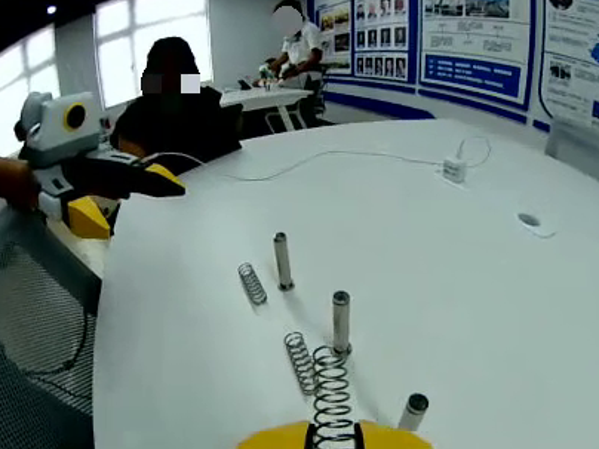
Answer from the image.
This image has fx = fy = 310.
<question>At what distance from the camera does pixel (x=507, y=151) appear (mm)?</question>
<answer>752 millimeters</answer>
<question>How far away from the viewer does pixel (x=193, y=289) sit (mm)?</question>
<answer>309 millimeters</answer>
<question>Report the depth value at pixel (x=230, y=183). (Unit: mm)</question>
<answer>572 millimeters</answer>
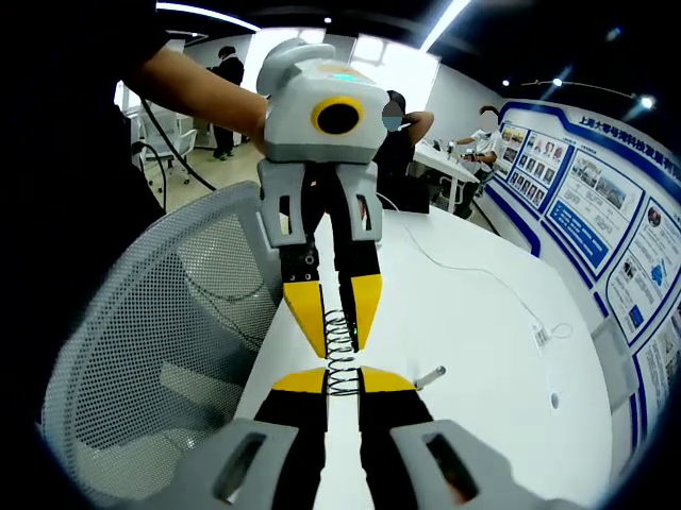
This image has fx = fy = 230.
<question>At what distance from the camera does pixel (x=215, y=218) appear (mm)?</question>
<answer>221 millimeters</answer>
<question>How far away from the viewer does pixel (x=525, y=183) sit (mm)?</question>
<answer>2309 millimeters</answer>
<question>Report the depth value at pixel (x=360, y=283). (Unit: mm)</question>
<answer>133 millimeters</answer>
